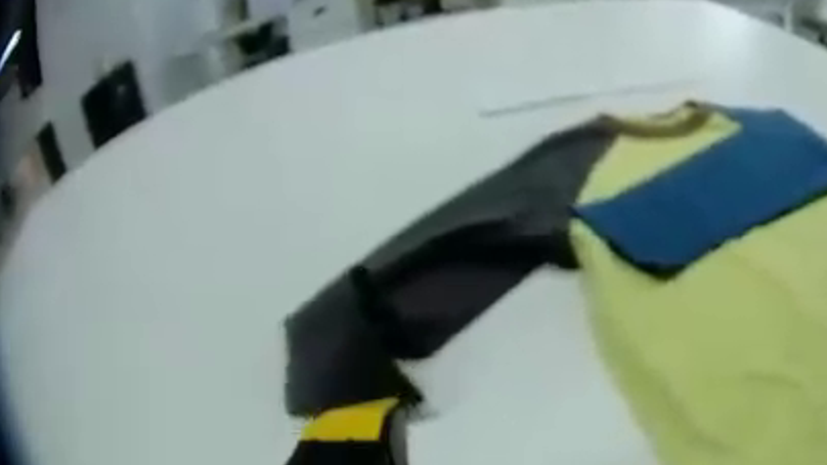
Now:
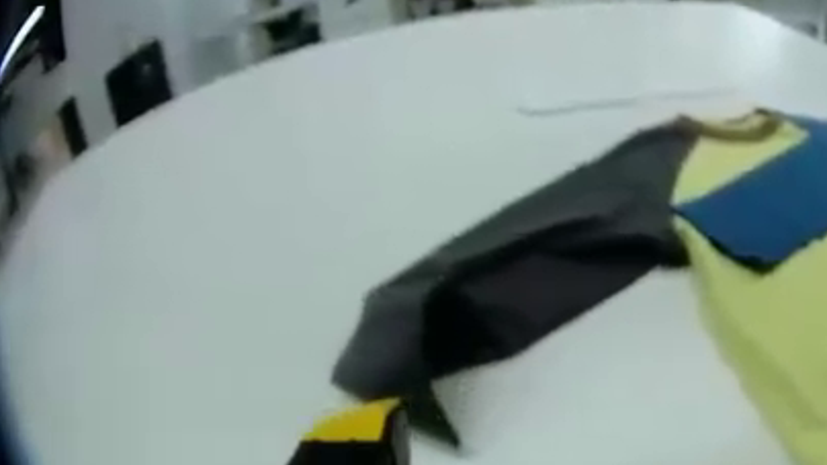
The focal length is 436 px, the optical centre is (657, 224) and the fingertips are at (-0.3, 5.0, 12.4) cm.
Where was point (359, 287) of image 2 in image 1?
[302, 293]
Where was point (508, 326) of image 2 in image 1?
[421, 332]
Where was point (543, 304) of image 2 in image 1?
[452, 307]
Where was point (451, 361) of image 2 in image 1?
[378, 366]
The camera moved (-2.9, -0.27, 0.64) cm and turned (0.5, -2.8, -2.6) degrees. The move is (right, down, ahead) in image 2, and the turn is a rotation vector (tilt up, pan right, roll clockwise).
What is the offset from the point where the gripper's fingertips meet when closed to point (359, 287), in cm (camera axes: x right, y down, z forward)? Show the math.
In image 1: (302, 293)
Lens distortion: too large to triangulate
Depth by eye ≈ 24.4 cm
Right of the camera ≈ -20.3 cm
Down from the camera ≈ 4.3 cm
Offset = (right, down, depth) - fingertips = (-20.3, 4.3, 24.4) - (-0.3, 5.0, 12.4) = (-20.0, -0.7, 12.0) cm
If I closed now, would that point be between the fingertips? no
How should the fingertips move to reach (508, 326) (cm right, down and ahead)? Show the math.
In image 1: (421, 332)
Lens distortion: too large to triangulate
Depth by eye ≈ 24.0 cm
Right of the camera ≈ -8.7 cm
Down from the camera ≈ 6.0 cm
Offset = (right, down, depth) - fingertips = (-8.7, 6.0, 24.0) - (-0.3, 5.0, 12.4) = (-8.4, 1.0, 11.6) cm
If I closed now, would that point be between the fingertips? no
